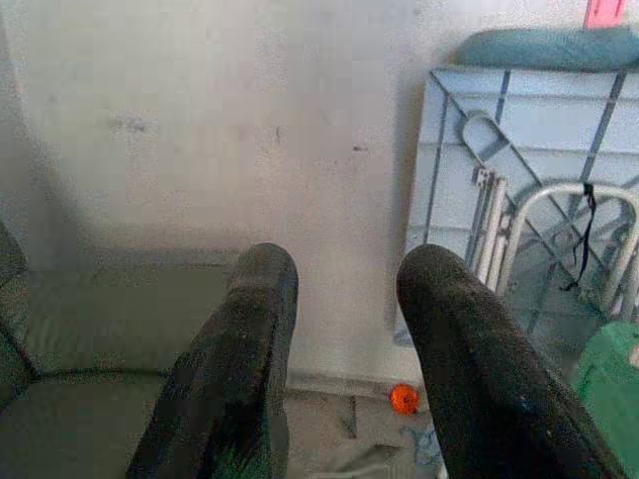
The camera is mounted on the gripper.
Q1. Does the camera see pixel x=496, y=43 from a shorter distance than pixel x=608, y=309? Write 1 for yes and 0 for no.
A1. 1

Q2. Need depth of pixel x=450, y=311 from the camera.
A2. 7.4 cm or so.

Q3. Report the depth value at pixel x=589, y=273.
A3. Approximately 105.3 cm.

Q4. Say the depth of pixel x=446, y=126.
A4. That's 97.6 cm.

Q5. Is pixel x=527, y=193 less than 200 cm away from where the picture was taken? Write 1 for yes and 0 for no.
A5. 1

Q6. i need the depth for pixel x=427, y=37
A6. 105.2 cm, roughly.

